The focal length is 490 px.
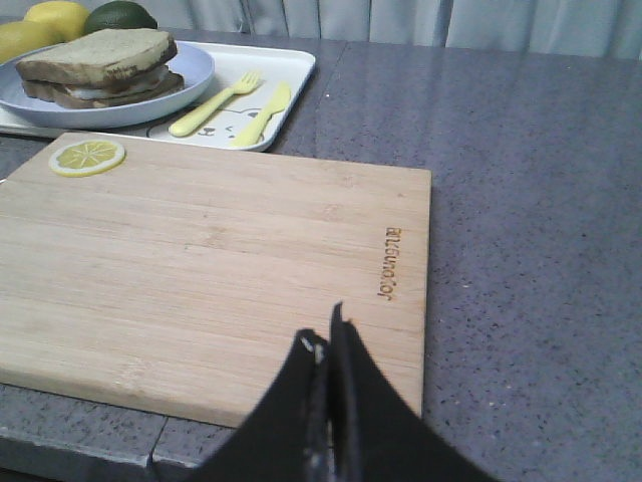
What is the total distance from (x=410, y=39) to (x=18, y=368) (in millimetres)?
638

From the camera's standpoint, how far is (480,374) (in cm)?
27.1

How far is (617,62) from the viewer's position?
66.3cm

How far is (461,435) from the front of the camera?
0.24 metres

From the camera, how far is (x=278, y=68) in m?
0.62

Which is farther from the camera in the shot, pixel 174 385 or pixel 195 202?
pixel 195 202

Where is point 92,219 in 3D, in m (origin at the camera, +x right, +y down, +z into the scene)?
(-0.159, -0.007, 0.352)

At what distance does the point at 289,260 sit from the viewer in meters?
0.32

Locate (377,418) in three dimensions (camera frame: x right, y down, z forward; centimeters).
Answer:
(0.9, 2.9, 7.6)

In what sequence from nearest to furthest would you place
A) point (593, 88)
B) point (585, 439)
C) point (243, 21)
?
point (585, 439)
point (593, 88)
point (243, 21)

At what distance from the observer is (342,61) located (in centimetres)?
65.6

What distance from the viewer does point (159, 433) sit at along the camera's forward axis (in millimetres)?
245

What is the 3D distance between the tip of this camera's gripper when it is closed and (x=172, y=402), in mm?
155

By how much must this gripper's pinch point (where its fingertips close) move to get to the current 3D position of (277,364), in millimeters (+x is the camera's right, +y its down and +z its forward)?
(-24, 38, 140)

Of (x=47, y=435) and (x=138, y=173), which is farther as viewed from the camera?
(x=138, y=173)

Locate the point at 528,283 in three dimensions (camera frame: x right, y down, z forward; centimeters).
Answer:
(13.8, 3.6, 32.6)

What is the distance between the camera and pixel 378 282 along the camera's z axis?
303 millimetres

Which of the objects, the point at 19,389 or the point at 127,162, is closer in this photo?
the point at 19,389

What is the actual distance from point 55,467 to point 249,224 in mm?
178

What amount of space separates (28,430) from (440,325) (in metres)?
0.23

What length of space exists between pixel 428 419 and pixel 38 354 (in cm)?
20.4

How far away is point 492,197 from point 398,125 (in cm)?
14.5

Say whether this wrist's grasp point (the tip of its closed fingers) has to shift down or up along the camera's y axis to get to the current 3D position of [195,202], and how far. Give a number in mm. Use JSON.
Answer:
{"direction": "up", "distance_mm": 52}

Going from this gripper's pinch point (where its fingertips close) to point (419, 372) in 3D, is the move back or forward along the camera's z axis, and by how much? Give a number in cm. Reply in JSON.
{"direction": "forward", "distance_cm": 13.7}

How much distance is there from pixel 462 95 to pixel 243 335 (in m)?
0.42

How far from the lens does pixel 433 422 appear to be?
0.816 feet

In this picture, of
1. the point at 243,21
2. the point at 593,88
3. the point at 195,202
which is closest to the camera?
the point at 195,202
